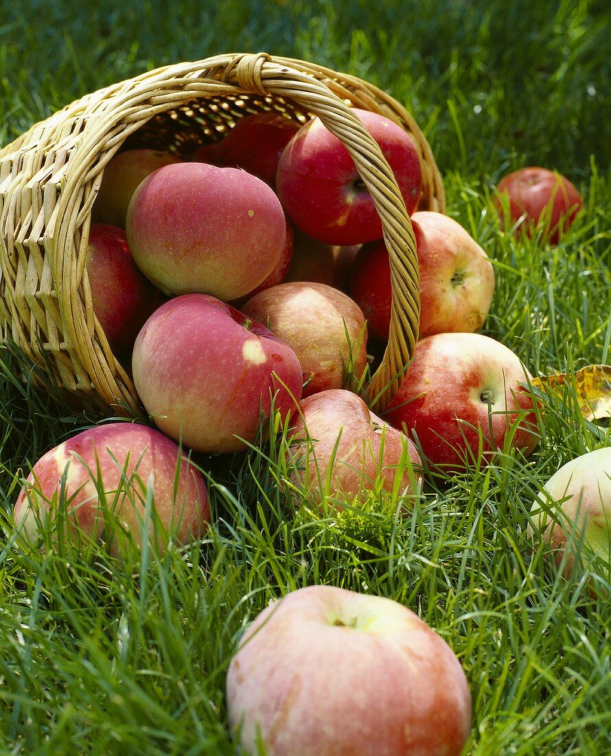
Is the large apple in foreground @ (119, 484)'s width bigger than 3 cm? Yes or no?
yes
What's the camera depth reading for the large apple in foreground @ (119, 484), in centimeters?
48.1 cm
